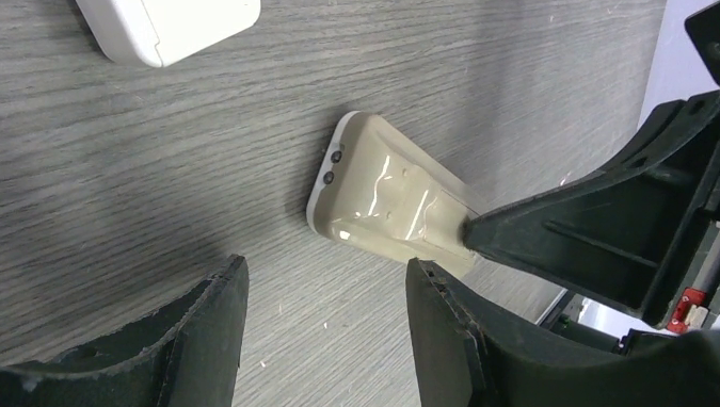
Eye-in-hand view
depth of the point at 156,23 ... 4 in
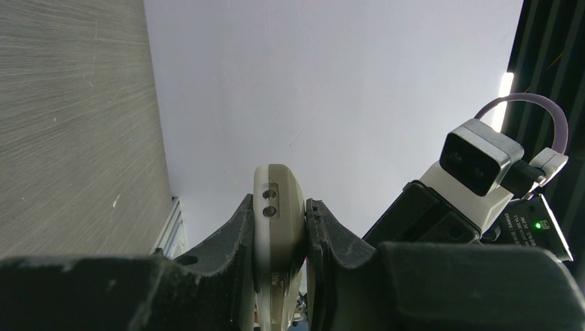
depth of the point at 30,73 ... 11 in
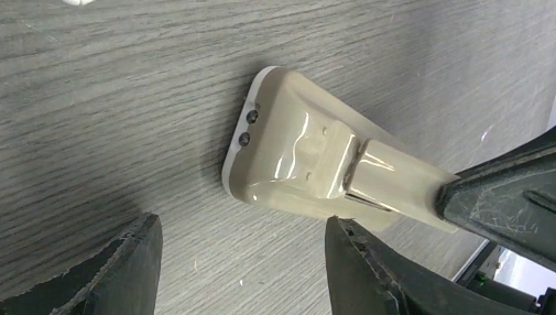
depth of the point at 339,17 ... 8 in
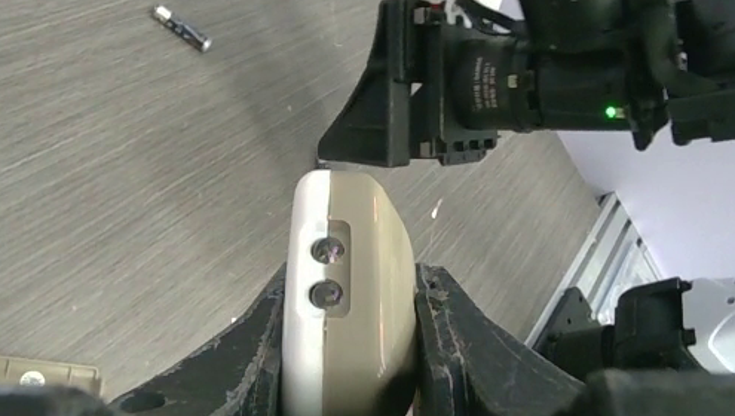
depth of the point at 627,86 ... 13 in
